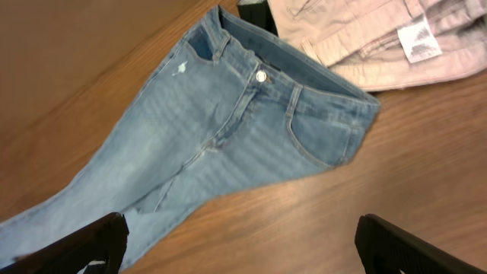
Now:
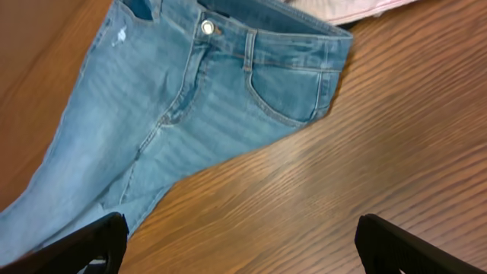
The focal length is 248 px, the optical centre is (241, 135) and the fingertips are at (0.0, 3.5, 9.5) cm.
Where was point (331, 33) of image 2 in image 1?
[363, 97]
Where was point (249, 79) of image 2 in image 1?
[289, 122]
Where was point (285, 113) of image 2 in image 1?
[316, 155]
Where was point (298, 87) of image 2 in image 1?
[330, 136]
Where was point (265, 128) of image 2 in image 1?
[297, 165]
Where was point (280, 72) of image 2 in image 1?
[316, 121]
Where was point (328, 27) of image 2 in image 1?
[361, 93]
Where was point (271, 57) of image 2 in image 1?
[311, 108]
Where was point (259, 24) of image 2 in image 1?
[305, 81]
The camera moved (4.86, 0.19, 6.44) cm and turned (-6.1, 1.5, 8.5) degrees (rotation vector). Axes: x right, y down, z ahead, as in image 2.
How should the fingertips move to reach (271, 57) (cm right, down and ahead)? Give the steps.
Same point in image 1: (311, 108)
Lens distortion: small
With the camera's turn undone = (311, 108) rotated by (6.1, -1.5, -8.5) degrees = (299, 71)
Disparity in x = 299 - 271 = 28 px
Pixels from centre = 299 - 241 = 58 px
Depth = (focal length * move right - pixels from centre * move ahead) / disparity = (248 * 4.86 - 58 * 6.44) / 28 = (1205.28 - 373.52) / 28 = 831.76 / 28 = 29.7 cm
Right of the camera = (x - centre x) * depth / focal length = (271 - 241) * 29.7 / 248 = 3.6 cm
Down from the camera = (y - centre y) * depth / focal length = (57 - 135) * 29.7 / 248 = -9.3 cm
Offset = (right, down, depth) - fingertips = (3.6, -9.3, 29.7) - (0.0, 3.5, 9.5) = (3.6, -12.8, 20.2) cm
Between the fingers? no
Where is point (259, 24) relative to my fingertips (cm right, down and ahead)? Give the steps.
Same point in image 1: (305, 81)
Lens distortion: small
With the camera's turn undone = (305, 81) rotated by (6.1, -1.5, -8.5) degrees = (289, 44)
Disparity in x = 289 - 259 = 30 px
Pixels from centre = 289 - 241 = 48 px
Depth = (focal length * move right - pixels from centre * move ahead) / disparity = (248 * 4.86 - 48 * 6.44) / 30 = (1205.28 - 309.12) / 30 = 896.16 / 30 = 29.9 cm
Right of the camera = (x - centre x) * depth / focal length = (259 - 241) * 29.9 / 248 = 2.2 cm
Down from the camera = (y - centre y) * depth / focal length = (24 - 135) * 29.9 / 248 = -13.4 cm
Offset = (right, down, depth) - fingertips = (2.2, -13.4, 29.9) - (0.0, 3.5, 9.5) = (2.2, -16.9, 20.4) cm
Between the fingers? no
